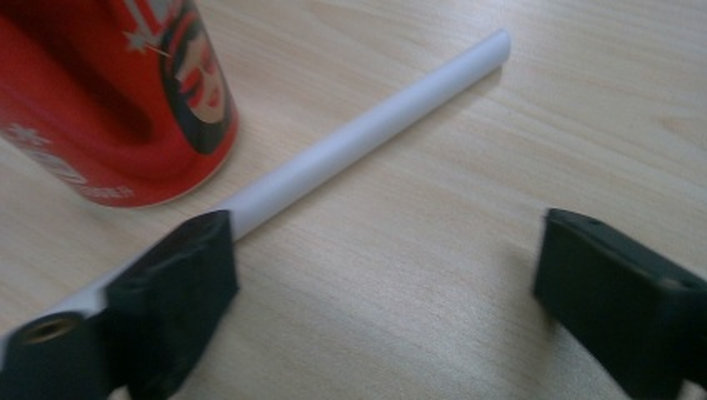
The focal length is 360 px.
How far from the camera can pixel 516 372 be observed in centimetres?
9.1

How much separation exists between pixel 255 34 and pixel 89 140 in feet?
0.30

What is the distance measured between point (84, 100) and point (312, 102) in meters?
0.07

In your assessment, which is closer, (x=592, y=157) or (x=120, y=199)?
(x=120, y=199)

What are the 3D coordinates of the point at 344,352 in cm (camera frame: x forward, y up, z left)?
(9.3, -3.9, 0.2)

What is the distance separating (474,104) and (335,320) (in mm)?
91

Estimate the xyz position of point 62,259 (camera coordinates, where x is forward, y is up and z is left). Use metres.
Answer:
(0.104, -0.017, 0.084)

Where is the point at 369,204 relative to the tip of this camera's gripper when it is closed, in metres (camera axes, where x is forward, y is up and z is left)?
(0.001, 0.005, 0.004)

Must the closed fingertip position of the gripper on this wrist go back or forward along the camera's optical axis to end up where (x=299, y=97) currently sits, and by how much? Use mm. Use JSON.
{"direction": "forward", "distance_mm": 21}

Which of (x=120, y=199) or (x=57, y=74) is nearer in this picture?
(x=57, y=74)

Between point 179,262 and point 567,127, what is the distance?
0.13 meters

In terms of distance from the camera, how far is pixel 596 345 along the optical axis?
68 millimetres

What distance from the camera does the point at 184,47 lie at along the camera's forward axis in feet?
0.28

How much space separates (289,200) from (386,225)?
0.03 metres

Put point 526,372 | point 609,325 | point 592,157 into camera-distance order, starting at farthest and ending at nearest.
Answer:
point 592,157, point 526,372, point 609,325

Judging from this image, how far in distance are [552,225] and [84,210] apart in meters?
0.13

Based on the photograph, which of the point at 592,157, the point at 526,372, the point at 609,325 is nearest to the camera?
the point at 609,325

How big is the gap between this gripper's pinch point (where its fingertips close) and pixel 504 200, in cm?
4.0

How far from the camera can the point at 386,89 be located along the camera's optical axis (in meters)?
0.14

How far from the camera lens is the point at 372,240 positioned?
107 mm

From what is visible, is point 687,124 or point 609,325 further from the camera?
point 687,124

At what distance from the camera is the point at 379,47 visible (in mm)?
147

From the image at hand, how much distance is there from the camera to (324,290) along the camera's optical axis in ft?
0.33

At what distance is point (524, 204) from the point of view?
0.374 feet

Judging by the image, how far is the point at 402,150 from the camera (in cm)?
12.3

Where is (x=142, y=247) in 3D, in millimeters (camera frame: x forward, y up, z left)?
(107, -14, 62)

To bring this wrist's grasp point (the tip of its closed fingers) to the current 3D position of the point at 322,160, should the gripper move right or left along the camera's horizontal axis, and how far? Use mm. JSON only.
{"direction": "left", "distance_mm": 18}
